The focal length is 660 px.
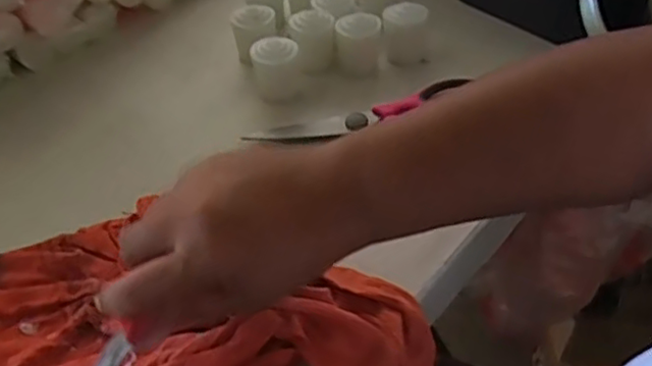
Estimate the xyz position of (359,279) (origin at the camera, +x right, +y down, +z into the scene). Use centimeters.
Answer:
(2.0, 5.7, 38.9)

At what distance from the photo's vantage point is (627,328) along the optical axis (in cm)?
102.5

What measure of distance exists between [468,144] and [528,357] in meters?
0.84

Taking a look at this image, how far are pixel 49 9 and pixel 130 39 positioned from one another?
0.276 feet

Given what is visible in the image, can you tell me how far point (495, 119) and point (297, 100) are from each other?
244mm

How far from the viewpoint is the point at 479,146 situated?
0.33m

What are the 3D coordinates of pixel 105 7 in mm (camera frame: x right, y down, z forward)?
(-211, -168, 635)

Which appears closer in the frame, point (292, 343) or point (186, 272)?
point (186, 272)

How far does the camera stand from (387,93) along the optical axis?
1.921ft

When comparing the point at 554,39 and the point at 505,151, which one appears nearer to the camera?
the point at 505,151

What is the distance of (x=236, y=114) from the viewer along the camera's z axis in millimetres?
545

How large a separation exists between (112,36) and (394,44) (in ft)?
0.91

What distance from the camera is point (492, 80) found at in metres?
0.33

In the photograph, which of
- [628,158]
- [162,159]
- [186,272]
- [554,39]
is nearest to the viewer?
[186,272]

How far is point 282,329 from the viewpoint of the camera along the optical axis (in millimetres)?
347

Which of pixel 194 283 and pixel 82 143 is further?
pixel 82 143

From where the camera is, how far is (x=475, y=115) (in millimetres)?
328

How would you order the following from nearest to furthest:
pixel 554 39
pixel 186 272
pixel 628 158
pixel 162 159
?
1. pixel 186 272
2. pixel 628 158
3. pixel 162 159
4. pixel 554 39

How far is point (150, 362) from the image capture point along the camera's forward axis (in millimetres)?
354

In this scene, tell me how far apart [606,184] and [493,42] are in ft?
0.97

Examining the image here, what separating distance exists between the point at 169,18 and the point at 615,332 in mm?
816

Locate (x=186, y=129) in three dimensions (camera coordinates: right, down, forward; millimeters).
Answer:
(-114, -43, 540)

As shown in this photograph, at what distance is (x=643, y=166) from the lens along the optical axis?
33.2cm
